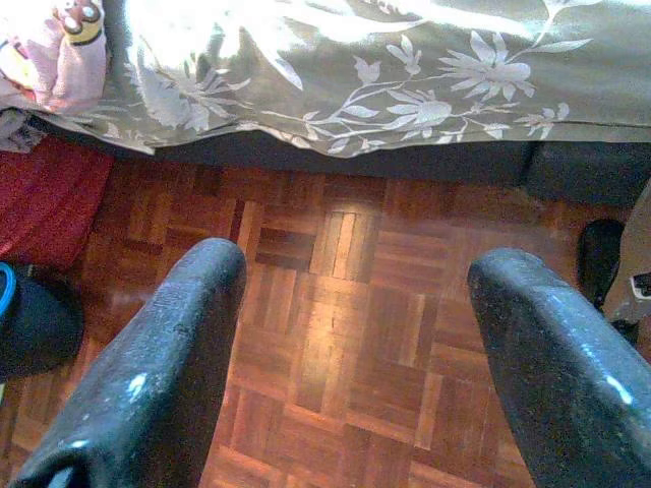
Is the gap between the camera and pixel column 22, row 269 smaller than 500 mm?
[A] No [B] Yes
[A]
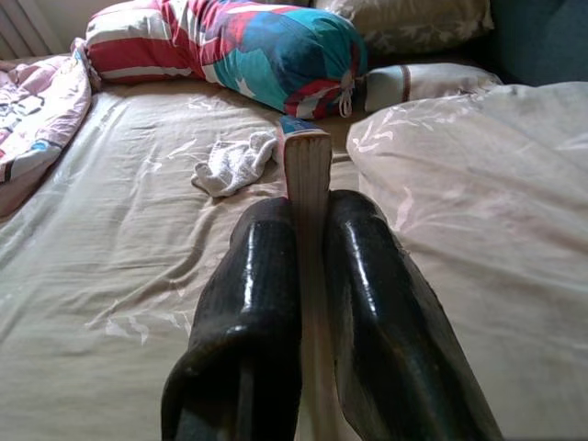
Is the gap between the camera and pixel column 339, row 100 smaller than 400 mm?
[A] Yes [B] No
[B]
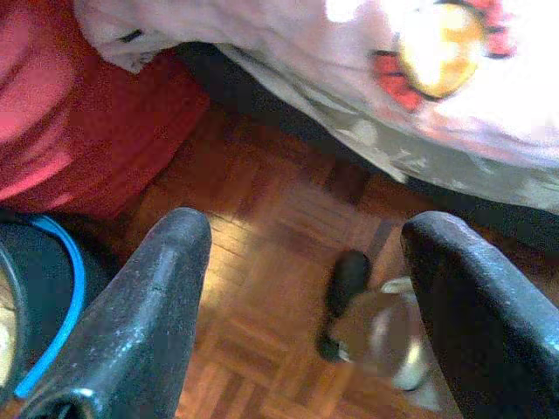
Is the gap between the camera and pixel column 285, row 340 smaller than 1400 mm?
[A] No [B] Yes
[B]
